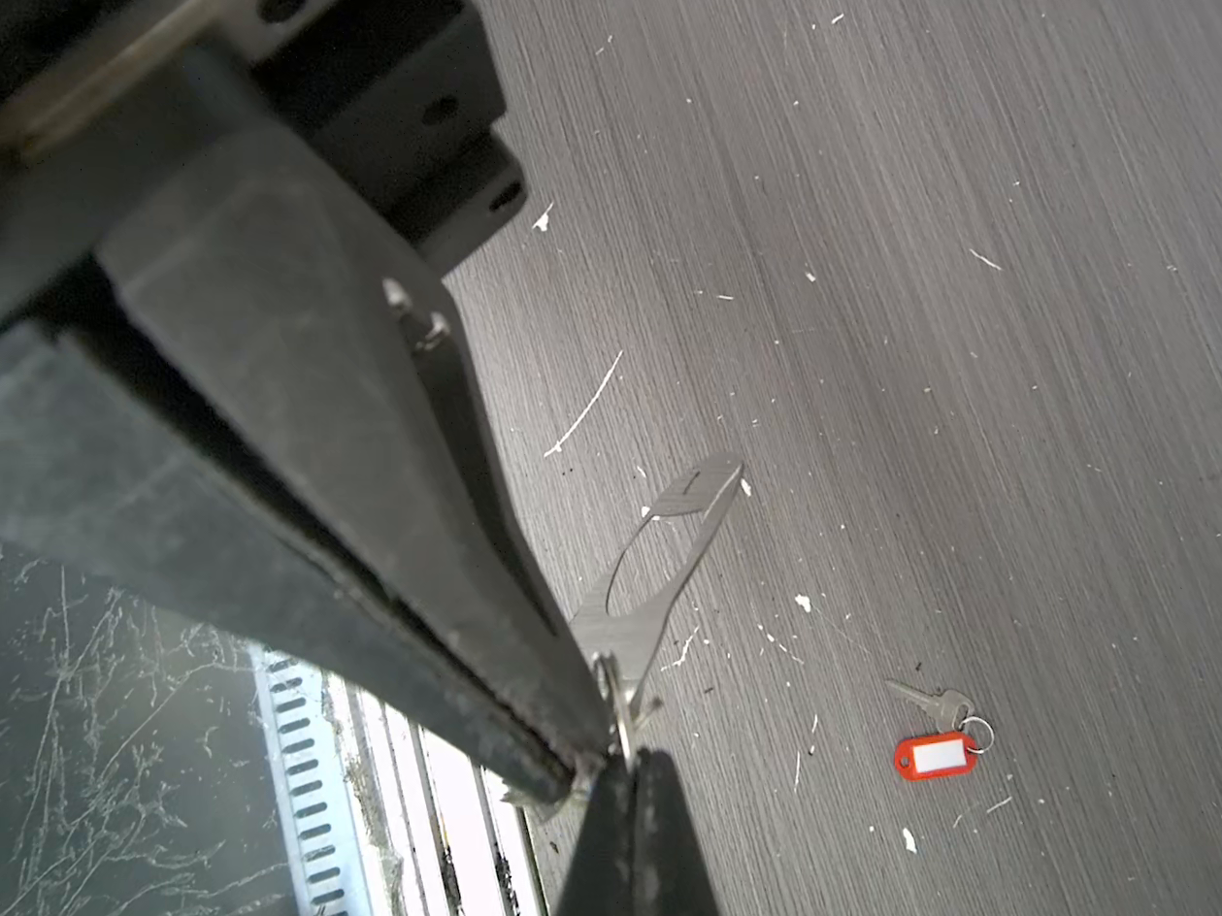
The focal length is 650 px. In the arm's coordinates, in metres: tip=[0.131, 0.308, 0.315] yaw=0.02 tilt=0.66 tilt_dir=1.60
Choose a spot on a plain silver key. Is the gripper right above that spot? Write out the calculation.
Plain silver key: at (945, 706)
Going straight down, the gripper lands at: (633, 607)
Offset right in the image ≈ 0.186 m
Offset up in the image ≈ -0.056 m
Image right, in the arm's axes = (cos(yaw), sin(yaw)) = (cos(0.02), sin(0.02)) = (1.000, 0.020)
Image up, in the arm's axes = (-sin(yaw), cos(yaw)) = (-0.020, 1.000)
Move = offset right × image right + offset up × image up = 0.186 × (1.000, 0.020) + (-0.056) × (-0.020, 1.000) = (0.187, -0.052) m
New position = tip + move = (0.131, 0.308) + (0.187, -0.052) = (0.318, 0.256) m
Length of the move = √(0.187² + (-0.052)²) = 0.194 m
Lined up (within 0.02 m)? 0.194 ≥ 0.02, so no
